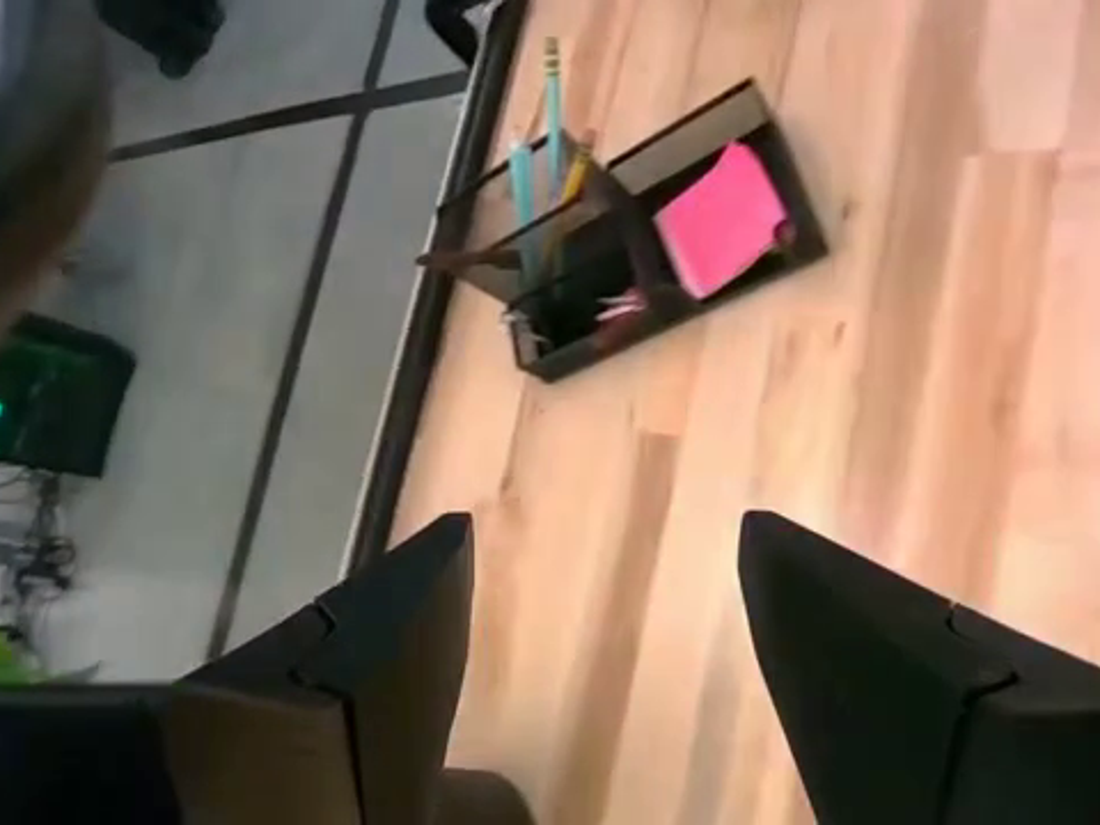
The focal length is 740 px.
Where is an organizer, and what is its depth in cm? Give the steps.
Pixel: (592, 241)
Endpoints: (487, 292), (790, 151)
Size in the image = sqrt((790 - 487)^2 + (292 - 151)^2) = 334 px
Physical size: about 21.3 cm
Depth = focal length * physical size / size in the image = 740 * 21.3 / 334 = 47.2 cm
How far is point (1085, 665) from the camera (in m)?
0.062
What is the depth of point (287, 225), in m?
2.223
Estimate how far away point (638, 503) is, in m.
0.468
